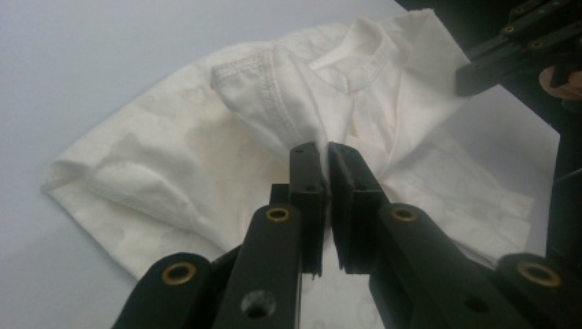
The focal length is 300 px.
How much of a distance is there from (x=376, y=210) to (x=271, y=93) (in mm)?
61

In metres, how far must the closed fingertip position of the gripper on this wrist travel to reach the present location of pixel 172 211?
0.084

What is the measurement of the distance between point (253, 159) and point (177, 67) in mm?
87

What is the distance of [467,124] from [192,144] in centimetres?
28.7

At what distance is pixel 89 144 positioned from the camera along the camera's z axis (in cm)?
15.6

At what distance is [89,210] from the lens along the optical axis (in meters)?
0.140

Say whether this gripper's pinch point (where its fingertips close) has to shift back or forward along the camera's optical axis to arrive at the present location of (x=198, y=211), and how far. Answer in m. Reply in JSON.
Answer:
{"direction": "forward", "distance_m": 0.042}

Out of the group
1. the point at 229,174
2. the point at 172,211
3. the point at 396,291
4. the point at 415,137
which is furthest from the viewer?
the point at 415,137

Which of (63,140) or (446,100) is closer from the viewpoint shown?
(63,140)

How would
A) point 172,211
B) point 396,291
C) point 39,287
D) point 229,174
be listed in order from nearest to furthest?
point 396,291 < point 39,287 < point 172,211 < point 229,174

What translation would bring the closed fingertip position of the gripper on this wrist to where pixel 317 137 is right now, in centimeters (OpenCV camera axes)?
(0.0, -1.2, 0.4)

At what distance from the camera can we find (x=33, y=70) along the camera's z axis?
0.543 ft

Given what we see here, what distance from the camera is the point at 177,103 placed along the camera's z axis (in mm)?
188

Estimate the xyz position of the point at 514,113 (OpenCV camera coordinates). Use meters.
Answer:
(0.282, -0.066, 0.374)

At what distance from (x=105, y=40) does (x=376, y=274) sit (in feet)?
0.711

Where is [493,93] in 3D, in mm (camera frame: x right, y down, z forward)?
(261, -92, 382)

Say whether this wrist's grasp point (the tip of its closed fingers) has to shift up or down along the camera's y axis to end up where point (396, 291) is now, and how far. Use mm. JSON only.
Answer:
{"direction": "down", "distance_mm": 26}

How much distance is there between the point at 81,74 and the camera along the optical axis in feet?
0.574

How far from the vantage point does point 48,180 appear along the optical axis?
0.140 meters

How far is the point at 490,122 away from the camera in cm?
33.9

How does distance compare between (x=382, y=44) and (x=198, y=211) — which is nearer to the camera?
(x=198, y=211)

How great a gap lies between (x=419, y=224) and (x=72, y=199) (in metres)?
0.151

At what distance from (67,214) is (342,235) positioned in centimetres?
12.8

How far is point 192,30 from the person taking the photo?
0.755 feet

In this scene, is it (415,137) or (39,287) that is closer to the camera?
(39,287)

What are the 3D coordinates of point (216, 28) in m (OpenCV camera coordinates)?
(-0.061, -0.111, 0.242)

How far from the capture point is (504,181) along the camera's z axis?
28.5 centimetres
